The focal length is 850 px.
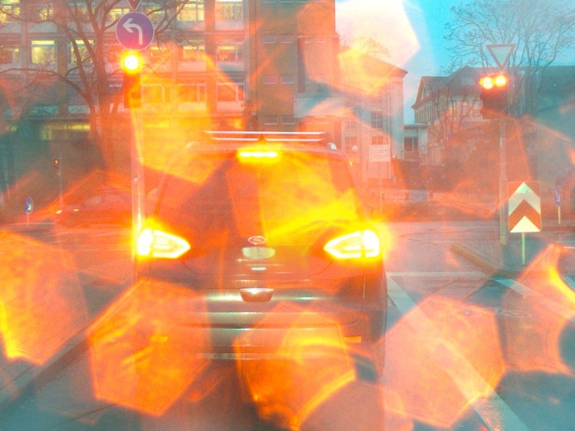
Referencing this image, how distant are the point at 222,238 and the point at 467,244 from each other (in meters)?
8.45

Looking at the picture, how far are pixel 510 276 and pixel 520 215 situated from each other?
916 millimetres

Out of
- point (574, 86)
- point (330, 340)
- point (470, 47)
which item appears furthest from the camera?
point (470, 47)

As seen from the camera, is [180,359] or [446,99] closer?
[180,359]

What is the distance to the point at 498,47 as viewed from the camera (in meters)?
16.1

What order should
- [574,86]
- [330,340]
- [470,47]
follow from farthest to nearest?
[470,47], [574,86], [330,340]

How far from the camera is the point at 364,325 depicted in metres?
5.59

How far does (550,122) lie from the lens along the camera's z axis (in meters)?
13.0

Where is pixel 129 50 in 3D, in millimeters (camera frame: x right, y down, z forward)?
(-2480, -2467, 13290)

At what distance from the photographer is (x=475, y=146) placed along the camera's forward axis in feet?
43.6

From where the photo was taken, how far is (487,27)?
1300cm

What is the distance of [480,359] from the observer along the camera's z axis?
13.2m

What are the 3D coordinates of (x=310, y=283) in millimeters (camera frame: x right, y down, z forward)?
(150, 421, 5550)

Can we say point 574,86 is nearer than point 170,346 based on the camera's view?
No

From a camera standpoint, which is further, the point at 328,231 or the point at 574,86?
the point at 574,86

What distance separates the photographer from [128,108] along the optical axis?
78.8m

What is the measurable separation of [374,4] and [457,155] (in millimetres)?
4331

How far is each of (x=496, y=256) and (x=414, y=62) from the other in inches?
188

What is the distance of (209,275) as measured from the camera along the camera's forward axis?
18.0 ft

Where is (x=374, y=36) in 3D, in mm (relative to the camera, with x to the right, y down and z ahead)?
(1703, -3330, 16403)

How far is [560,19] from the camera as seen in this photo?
1275cm

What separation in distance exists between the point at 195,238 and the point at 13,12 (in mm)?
8677

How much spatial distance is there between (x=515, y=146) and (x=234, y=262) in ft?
38.7
